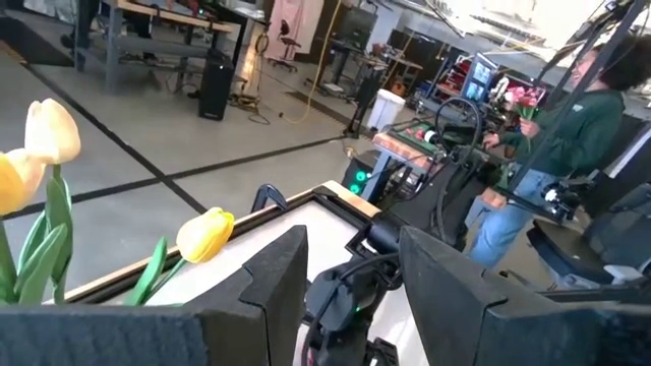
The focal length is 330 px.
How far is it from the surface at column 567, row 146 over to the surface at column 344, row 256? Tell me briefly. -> Roughly 144 cm in a straight line.
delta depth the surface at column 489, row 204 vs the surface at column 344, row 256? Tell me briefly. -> The surface at column 489, row 204 is farther by 93 cm.
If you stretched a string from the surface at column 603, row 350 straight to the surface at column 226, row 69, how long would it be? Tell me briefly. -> 355 cm or so.
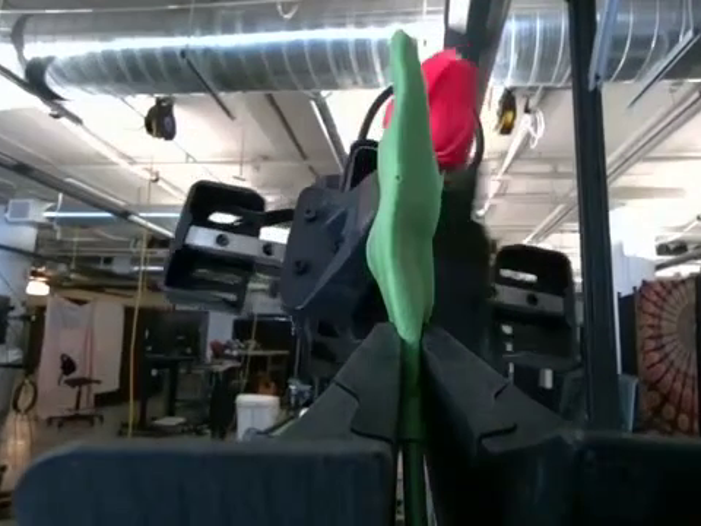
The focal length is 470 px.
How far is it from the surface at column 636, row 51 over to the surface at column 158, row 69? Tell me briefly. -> Roughly 239 cm in a straight line.
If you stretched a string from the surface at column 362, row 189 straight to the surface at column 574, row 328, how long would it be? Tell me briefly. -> 12 cm or so.
